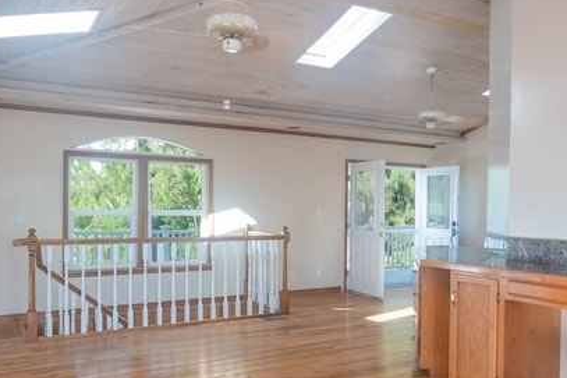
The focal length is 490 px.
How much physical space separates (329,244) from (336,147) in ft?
4.99

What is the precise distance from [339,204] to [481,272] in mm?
4674

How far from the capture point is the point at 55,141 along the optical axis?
561 centimetres

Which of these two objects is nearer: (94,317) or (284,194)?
(94,317)

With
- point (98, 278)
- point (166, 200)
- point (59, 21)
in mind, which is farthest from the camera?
point (166, 200)

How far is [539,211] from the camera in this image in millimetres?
3186

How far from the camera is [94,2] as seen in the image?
3.51m

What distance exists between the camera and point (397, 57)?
206 inches

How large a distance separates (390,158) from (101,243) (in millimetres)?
5044

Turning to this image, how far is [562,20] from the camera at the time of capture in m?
3.10

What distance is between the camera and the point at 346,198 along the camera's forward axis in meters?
7.65

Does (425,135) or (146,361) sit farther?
(425,135)

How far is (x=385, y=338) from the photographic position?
4.74 meters

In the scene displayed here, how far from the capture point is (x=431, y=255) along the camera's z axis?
3.56 m

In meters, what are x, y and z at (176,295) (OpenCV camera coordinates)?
(-1.38, 1.37, 6.22)

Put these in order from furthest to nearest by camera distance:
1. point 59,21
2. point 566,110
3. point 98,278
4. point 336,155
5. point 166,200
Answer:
1. point 336,155
2. point 166,200
3. point 98,278
4. point 59,21
5. point 566,110

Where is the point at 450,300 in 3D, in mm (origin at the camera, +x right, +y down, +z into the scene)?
(1125, 752, 3255)

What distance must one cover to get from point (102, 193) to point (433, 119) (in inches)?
159

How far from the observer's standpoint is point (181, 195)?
253 inches

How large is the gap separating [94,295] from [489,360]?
4529 mm

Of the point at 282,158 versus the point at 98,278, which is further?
the point at 282,158

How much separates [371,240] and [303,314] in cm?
185

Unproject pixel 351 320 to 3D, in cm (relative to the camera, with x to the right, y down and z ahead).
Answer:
(78, 151, 555)
